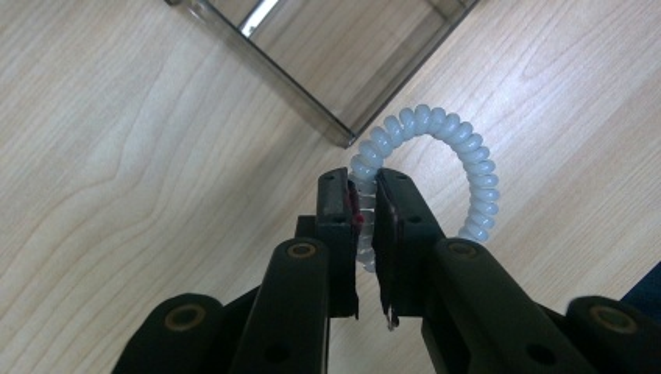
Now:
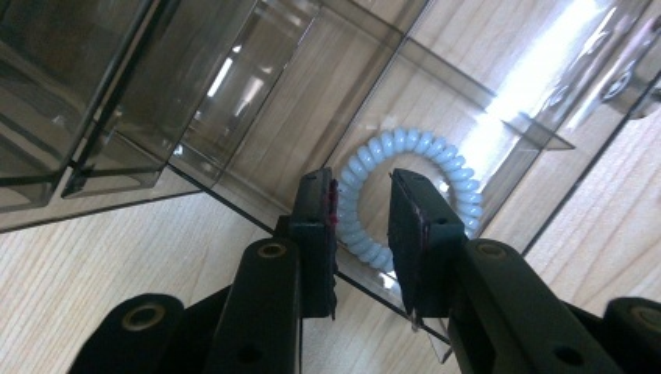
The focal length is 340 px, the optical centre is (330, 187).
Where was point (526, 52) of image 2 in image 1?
out of view
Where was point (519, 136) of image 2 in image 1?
[430, 9]
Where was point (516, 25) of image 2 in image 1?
out of view
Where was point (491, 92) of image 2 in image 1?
out of view
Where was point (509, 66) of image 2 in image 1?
out of view
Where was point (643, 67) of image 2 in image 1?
out of view
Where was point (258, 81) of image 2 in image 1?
out of view
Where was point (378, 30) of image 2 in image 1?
out of view
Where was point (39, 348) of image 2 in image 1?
out of view
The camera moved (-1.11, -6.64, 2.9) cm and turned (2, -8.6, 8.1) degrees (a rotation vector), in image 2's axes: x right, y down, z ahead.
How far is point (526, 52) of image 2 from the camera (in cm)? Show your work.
Match in image 1: out of view, so can't triangulate
Depth ≈ 12.0 cm
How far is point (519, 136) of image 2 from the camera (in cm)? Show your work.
Match in image 1: (430, 9)
Lens distortion: small
With the camera's turn undone = (430, 9) rotated by (-2, 8.6, -8.1) degrees = (459, -1)
Shift in y = -1 - 136 = -137 px
Pixels from centre = -1 - 187 = -188 px
Depth = (focal length · move down - pixels from centre · move ahead) / shift = (340 · (-6.64) - (-188) · 2.9) / (-137) = (-2257.6 - (-545.2)) / (-137) = -1712.4 / (-137) = 12.5 cm
